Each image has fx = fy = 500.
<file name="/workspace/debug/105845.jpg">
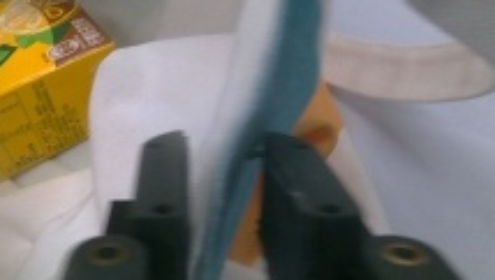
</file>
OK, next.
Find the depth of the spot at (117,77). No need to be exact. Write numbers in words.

seventeen centimetres

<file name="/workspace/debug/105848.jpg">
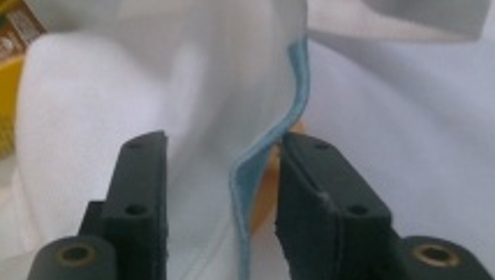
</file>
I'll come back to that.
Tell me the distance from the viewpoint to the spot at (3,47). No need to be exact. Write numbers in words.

sixteen centimetres

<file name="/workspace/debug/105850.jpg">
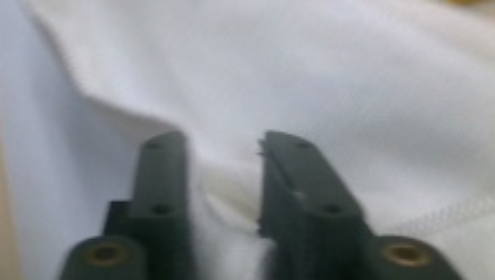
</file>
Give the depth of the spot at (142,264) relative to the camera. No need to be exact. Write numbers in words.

six centimetres

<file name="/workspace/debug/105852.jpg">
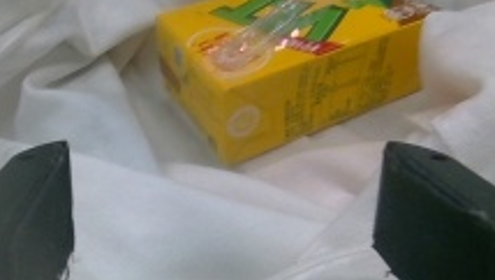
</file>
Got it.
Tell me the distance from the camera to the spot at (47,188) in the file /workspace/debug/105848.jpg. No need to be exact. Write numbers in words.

fourteen centimetres

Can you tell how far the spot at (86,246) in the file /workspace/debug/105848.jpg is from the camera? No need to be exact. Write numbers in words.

seven centimetres

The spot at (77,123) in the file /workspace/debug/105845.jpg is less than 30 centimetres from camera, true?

yes

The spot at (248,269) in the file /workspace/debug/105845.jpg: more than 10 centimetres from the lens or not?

yes

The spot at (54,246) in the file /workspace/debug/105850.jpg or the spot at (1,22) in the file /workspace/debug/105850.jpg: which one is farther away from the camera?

the spot at (1,22) in the file /workspace/debug/105850.jpg

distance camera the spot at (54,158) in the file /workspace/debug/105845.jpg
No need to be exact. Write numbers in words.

twenty centimetres

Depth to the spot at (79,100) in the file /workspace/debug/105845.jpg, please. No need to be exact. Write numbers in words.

nineteen centimetres

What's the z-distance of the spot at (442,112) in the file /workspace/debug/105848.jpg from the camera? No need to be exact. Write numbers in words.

twenty centimetres

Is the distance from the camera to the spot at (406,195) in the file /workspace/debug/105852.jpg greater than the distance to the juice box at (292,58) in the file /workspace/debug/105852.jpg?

no

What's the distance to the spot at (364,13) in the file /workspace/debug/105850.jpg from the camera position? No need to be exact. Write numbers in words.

ten centimetres

